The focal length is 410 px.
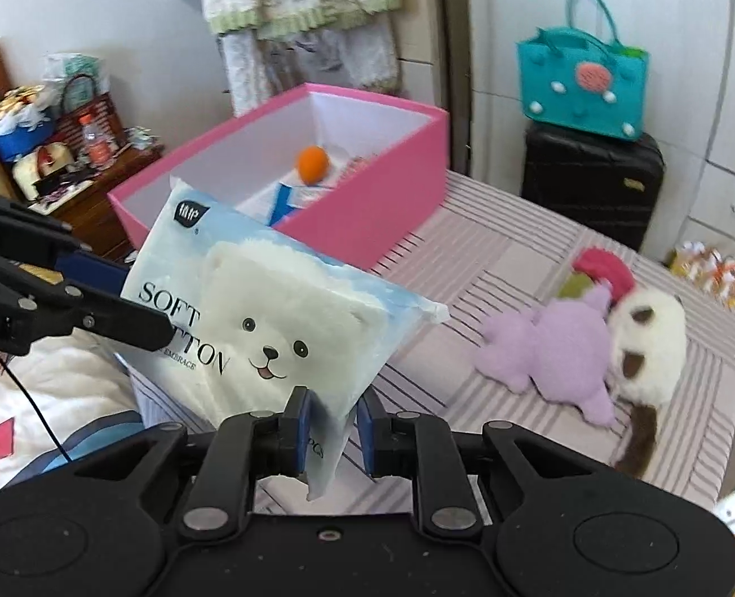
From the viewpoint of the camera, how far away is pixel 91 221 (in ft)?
3.260

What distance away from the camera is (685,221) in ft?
3.075

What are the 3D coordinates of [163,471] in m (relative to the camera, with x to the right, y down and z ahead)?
(-0.039, 0.034, 0.069)

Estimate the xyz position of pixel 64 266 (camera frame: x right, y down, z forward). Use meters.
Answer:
(-0.145, -0.016, 0.164)

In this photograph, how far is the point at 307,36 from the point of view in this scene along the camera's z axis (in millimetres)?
1261

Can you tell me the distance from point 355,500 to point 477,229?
0.293 m

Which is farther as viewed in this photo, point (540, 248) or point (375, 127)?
point (375, 127)

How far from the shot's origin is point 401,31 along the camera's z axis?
1162 millimetres

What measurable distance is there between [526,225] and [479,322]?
0.488 ft

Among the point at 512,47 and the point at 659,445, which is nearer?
the point at 659,445

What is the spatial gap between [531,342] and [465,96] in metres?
1.147

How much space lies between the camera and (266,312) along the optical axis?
15.4 centimetres

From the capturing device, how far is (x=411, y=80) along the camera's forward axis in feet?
4.211

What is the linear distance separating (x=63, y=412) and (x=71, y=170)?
79.4 centimetres

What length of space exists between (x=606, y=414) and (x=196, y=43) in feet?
5.558

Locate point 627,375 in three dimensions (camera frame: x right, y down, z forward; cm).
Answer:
(18.1, 5.2, 24.8)

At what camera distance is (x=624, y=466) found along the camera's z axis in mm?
235

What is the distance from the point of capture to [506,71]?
983mm

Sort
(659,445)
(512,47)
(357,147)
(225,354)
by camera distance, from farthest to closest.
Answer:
(512,47), (357,147), (659,445), (225,354)

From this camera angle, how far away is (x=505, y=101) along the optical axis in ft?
3.442

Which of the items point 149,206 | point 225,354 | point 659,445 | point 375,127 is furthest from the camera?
point 375,127

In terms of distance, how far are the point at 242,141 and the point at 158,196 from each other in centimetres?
11.8

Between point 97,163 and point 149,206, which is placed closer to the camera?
point 149,206
